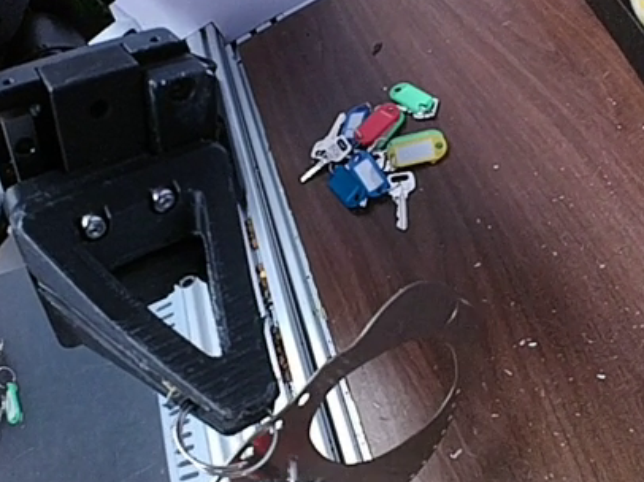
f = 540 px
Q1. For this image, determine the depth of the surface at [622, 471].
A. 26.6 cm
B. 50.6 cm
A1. A

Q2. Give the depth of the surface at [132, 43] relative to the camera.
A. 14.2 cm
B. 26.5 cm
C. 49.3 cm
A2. A

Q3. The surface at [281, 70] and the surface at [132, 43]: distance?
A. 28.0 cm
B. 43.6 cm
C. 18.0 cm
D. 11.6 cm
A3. B

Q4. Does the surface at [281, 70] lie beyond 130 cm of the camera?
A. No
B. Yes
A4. A

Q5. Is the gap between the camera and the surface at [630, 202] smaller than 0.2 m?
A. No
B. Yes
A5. A

